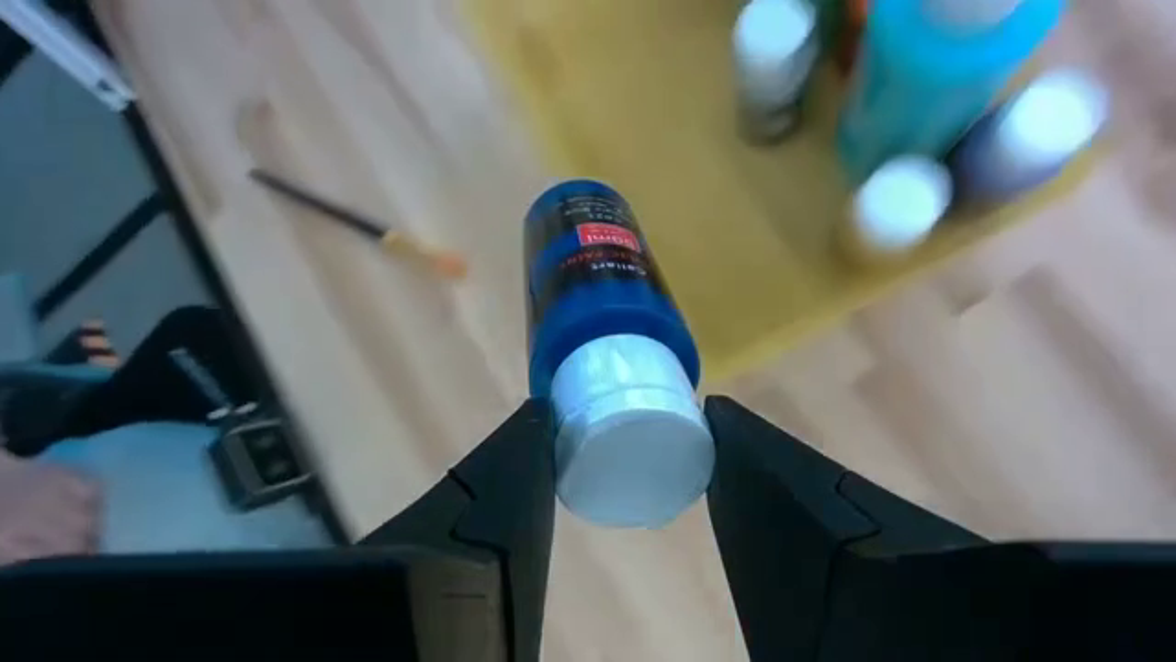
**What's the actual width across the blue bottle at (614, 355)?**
3.2 centimeters

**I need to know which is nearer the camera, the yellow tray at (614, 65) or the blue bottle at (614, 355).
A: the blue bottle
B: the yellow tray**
A

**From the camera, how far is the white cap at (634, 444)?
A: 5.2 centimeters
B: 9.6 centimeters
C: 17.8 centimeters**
B

